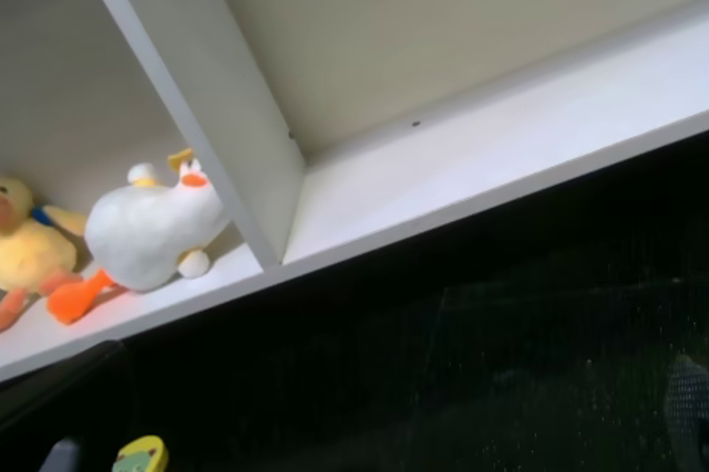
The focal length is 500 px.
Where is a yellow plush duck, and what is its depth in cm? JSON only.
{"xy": [26, 251], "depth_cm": 42.9}
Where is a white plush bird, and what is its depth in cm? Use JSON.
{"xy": [155, 222], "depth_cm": 33.9}
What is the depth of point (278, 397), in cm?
35.3
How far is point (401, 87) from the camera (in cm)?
48.1
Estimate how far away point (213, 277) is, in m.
0.35
